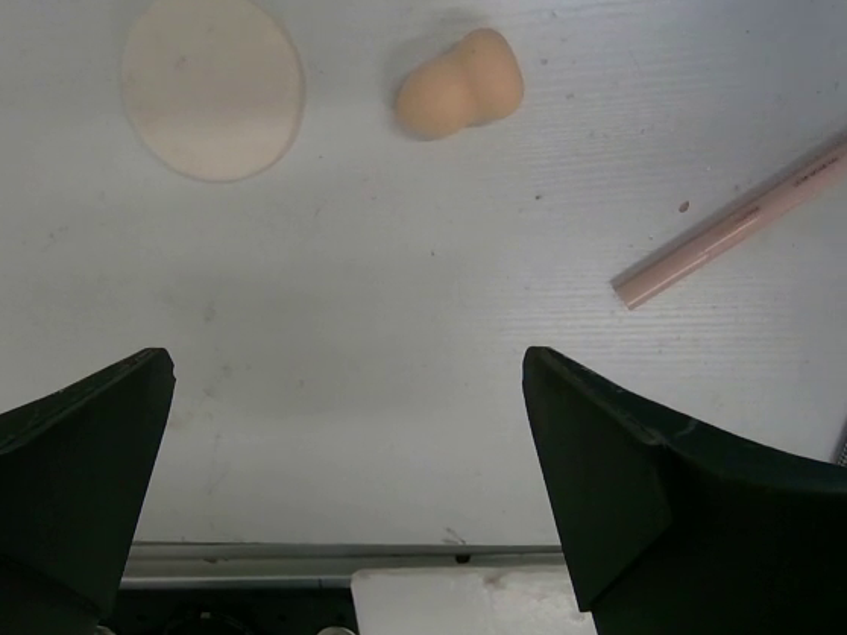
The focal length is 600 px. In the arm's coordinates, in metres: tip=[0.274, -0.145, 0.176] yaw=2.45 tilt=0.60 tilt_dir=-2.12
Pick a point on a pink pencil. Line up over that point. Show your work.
Pink pencil: pixel (818, 175)
Where the gripper would land: (384, 231)
Error right in the image ≈ 0.204 m
Error up in the image ≈ 0.029 m
Image right, in the arm's axes = (cos(yaw), sin(yaw)) = (cos(2.45), sin(2.45)) = (-0.770, 0.638)
Image up, in the arm's axes = (-sin(yaw), cos(yaw)) = (-0.638, -0.770)
Move = error right · image right + error up · image up = 0.204 · (-0.770, 0.638) + 0.029 · (-0.638, -0.770) = (-0.176, 0.108) m
New position = tip + move = (0.274, -0.145) + (-0.176, 0.108) = (0.098, -0.037) m
Distance to move = √((-0.176)² + 0.108²) = 0.206 m
Lined up before moving (within 0.02 m)? 0.206 ≥ 0.02, so no
